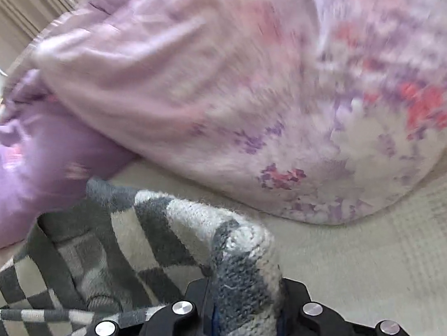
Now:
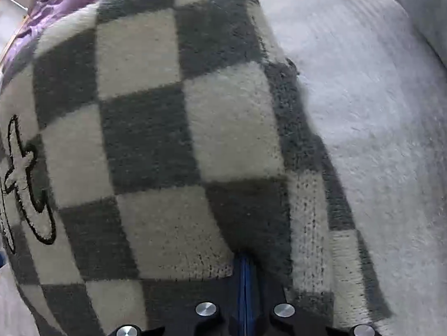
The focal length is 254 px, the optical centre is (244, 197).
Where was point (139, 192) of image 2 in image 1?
out of view
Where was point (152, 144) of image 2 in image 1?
out of view
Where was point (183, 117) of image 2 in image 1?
out of view
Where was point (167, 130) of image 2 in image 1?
out of view
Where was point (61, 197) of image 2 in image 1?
out of view
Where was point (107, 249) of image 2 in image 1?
out of view
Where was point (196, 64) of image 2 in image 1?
out of view
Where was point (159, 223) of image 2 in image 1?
out of view
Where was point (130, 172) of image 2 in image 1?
out of view
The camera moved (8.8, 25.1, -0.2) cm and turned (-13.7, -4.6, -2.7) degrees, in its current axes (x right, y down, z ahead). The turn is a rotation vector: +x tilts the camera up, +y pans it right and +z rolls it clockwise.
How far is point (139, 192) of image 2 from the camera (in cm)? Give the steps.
Match in image 1: out of view, so can't triangulate
Depth ≈ 12.4 cm
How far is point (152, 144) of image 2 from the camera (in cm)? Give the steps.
Match in image 1: out of view, so can't triangulate
Depth ≈ 12.4 cm
